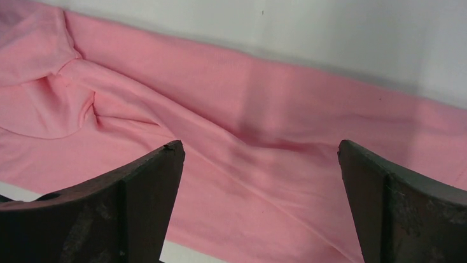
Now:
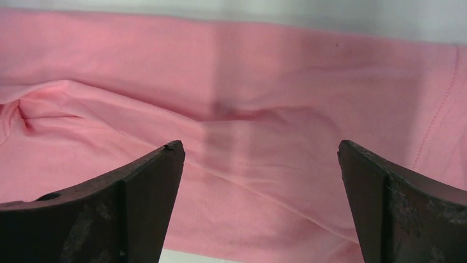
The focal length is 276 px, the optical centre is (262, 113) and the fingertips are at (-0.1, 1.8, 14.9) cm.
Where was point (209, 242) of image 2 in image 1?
[239, 252]
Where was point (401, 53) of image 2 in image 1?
[435, 115]
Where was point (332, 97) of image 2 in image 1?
[369, 143]
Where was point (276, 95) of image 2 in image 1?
[319, 133]
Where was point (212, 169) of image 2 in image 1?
[253, 188]
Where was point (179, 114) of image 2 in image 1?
[232, 135]
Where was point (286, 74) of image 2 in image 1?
[330, 116]
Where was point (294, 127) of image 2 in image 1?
[332, 163]
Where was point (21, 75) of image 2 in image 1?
[100, 71]
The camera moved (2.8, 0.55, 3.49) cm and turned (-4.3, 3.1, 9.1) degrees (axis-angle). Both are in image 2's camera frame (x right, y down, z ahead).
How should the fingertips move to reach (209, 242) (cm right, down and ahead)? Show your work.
Match in image 1: (239, 252)
Lens distortion: small
Corrected for the turn = (239, 252) rotated by (4.3, -3.1, -9.1) degrees = (245, 230)
Disparity in x = 245 - 209 = 36 px
Pixels from centre = 245 - 262 = -17 px
Depth = (focal length × move right - pixels from centre × move ahead) / disparity = (276 × 2.8 - (-17) × 3.49) / 36 = (772.8 - (-59.33)) / 36 = 832.13 / 36 = 23.1 cm
Right of the camera = (x - centre x) × depth / focal length = (209 - 262) × 23.1 / 276 = -4.4 cm
Down from the camera = (y - centre y) × depth / focal length = (242 - 113) × 23.1 / 276 = 10.8 cm
Offset = (right, down, depth) - fingertips = (-4.4, 10.8, 23.1) - (-0.1, 1.8, 14.9) = (-4.3, 9.0, 8.2) cm
If I closed now, would that point be between the fingertips? no
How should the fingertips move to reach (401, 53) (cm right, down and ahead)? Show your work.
Match in image 1: (435, 115)
Lens distortion: small
Corrected for the turn = (435, 115) rotated by (4.3, -3.1, -9.1) degrees = (412, 69)
Disparity in y = 69 - 53 = 16 px
Pixels from centre = 69 - 113 = -44 px
Depth = (focal length × move down - pixels from centre × move ahead) / disparity = (276 × 0.55 - (-44) × 3.49) / 16 = (151.8 - (-153.56)) / 16 = 305.36 / 16 = 19.1 cm
Right of the camera = (x - centre x) × depth / focal length = (401 - 262) × 19.1 / 276 = 9.6 cm
Down from the camera = (y - centre y) × depth / focal length = (53 - 113) × 19.1 / 276 = -4.2 cm
Offset = (right, down, depth) - fingertips = (9.6, -4.2, 19.1) - (-0.1, 1.8, 14.9) = (9.7, -6.0, 4.2) cm
If I closed now, would that point be between the fingertips? no
